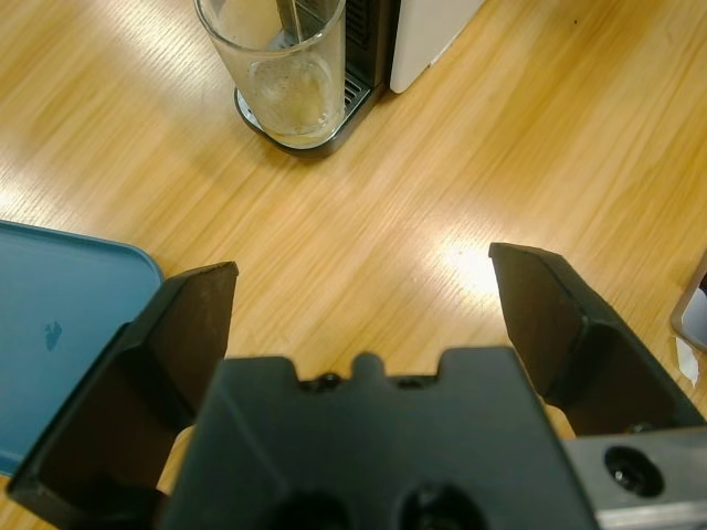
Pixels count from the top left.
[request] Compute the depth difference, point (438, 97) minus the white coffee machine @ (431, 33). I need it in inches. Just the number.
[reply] 1.5
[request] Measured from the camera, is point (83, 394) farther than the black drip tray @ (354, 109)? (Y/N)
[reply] N
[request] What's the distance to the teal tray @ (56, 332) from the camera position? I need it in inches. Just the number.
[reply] 9.2
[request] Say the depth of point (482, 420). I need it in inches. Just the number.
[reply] 1.9
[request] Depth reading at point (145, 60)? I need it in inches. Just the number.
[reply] 10.4
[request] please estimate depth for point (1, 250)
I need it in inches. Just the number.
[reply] 9.4
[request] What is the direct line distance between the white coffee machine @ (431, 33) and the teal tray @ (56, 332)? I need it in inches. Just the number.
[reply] 13.5
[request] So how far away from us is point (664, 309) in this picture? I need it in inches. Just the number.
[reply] 9.8
